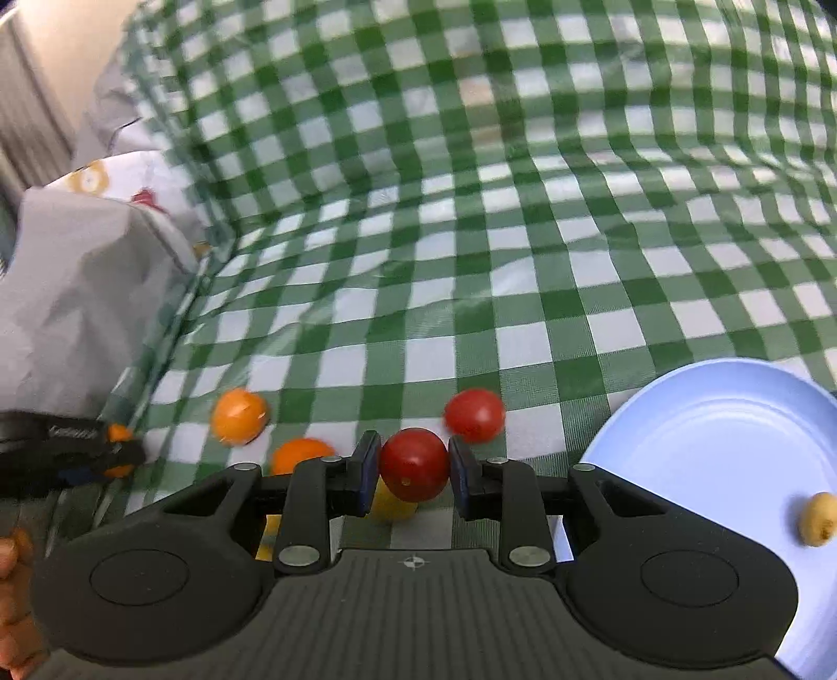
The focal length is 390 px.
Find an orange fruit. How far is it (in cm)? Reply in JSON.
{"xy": [239, 416], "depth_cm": 23.6}
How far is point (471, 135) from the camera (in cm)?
38.1
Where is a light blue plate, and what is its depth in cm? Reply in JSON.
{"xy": [736, 440], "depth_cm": 15.3}
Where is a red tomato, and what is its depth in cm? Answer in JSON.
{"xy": [414, 466], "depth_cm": 12.8}
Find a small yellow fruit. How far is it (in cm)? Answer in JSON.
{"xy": [387, 508], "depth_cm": 18.8}
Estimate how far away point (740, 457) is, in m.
0.148
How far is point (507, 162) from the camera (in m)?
0.382
